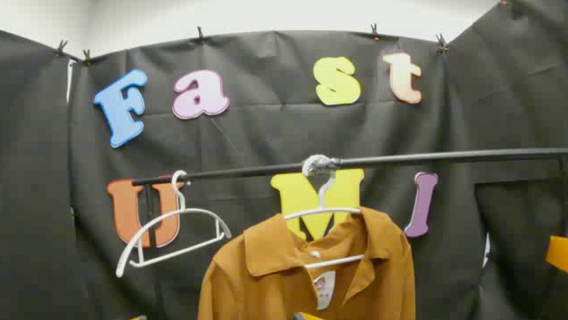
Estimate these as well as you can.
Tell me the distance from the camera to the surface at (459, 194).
97.5 cm
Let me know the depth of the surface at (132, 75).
101.1 cm
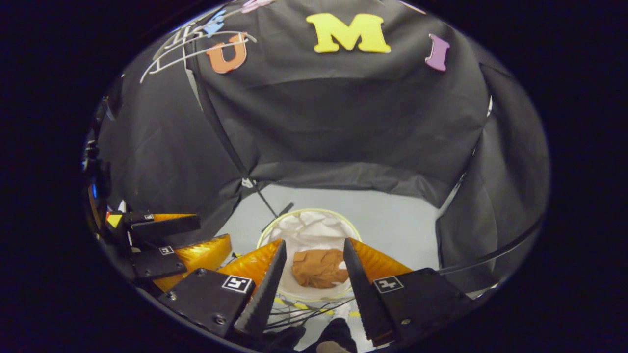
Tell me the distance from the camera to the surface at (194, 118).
66.1 cm
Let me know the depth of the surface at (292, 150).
98.3 cm
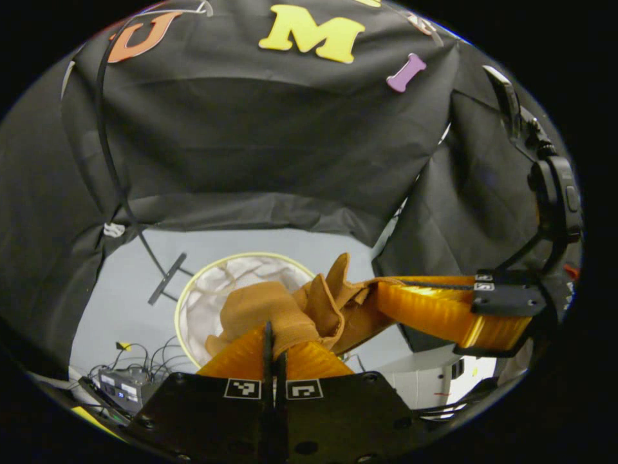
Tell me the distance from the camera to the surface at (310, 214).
107.0 cm
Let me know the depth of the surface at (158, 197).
75.1 cm
